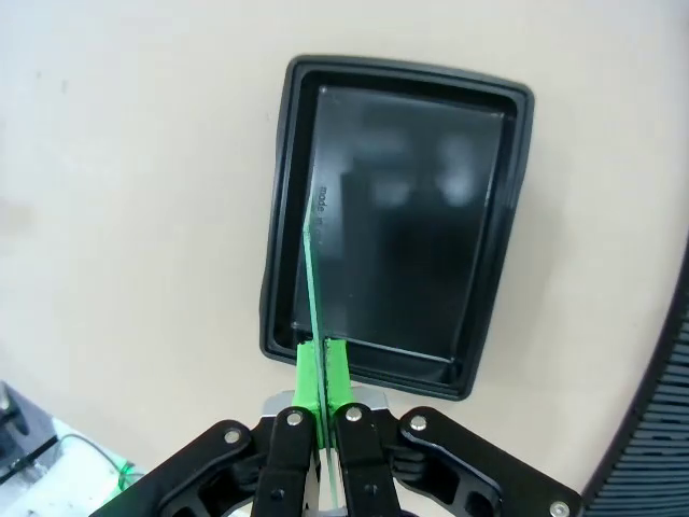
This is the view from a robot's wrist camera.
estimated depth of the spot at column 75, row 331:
33 cm
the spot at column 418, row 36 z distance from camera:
21 cm
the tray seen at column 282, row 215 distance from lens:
23 cm
